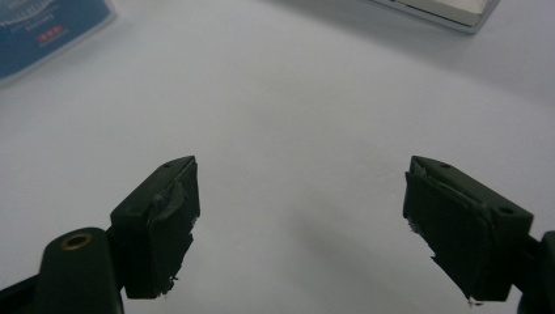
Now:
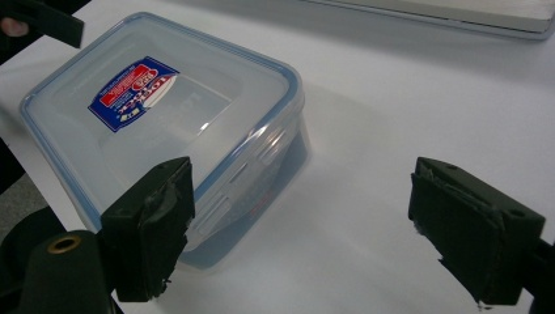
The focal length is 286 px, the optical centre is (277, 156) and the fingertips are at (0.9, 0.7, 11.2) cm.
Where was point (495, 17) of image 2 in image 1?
[436, 5]
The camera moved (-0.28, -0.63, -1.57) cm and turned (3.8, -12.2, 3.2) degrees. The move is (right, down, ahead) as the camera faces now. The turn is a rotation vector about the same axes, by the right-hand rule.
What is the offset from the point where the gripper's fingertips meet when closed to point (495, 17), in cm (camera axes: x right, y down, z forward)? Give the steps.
In image 1: (436, 5)
Lens distortion: small
Corrected for the turn = (436, 5) rotated by (-3.8, 12.2, -3.2) degrees = (510, -4)
Shift in y = -4 - 17 = -21 px
Pixels from centre = -4 - 156 = -160 px
Depth = (focal length · move down - pixels from centre · move ahead) / shift = (286 · (-0.63) - (-160) · (-1.57)) / (-21) = (-180.18 - 251.2) / (-21) = -431.38 / (-21) = 20.5 cm
Right of the camera ≈ 15.8 cm
Down from the camera ≈ -10.1 cm
From the fingertips = (right, down, depth) - fingertips = (15.8, -10.1, 20.5) - (0.9, 0.7, 11.2) = (14.9, -10.8, 9.3) cm
Would the fingertips close on that exact spot? no
